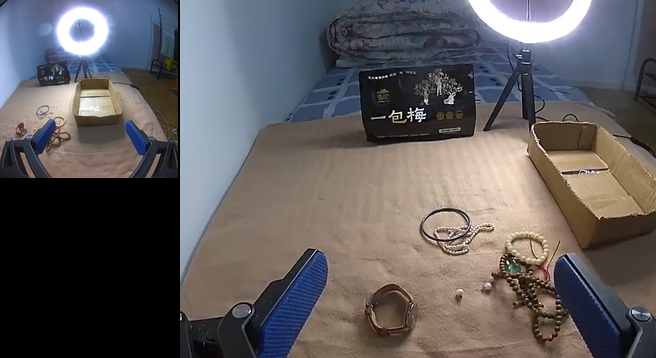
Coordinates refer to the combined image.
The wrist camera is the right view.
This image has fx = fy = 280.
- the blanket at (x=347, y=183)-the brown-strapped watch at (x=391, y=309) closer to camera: The brown-strapped watch.
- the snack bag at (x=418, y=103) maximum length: 235 millimeters.
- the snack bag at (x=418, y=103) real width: 152 millimeters.
